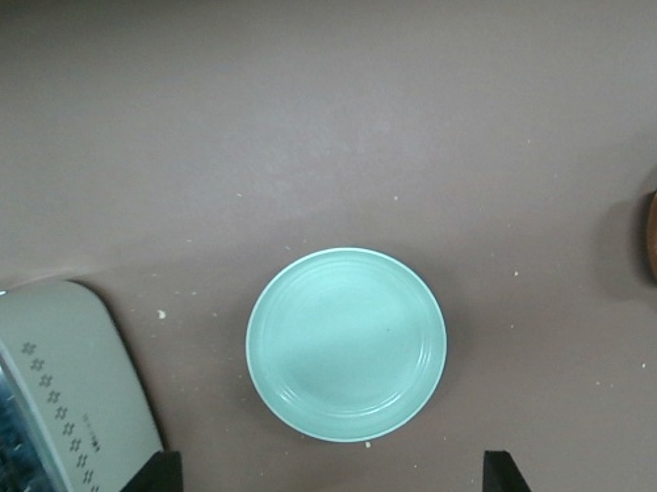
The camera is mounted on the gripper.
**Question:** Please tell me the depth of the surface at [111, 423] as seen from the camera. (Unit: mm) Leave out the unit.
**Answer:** 437

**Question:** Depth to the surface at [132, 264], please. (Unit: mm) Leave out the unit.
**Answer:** 519

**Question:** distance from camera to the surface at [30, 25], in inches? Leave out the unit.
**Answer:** 20

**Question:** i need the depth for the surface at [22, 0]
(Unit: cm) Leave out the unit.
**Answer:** 50

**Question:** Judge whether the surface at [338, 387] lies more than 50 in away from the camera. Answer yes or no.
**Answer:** no

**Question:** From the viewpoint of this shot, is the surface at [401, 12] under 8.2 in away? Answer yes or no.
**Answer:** no

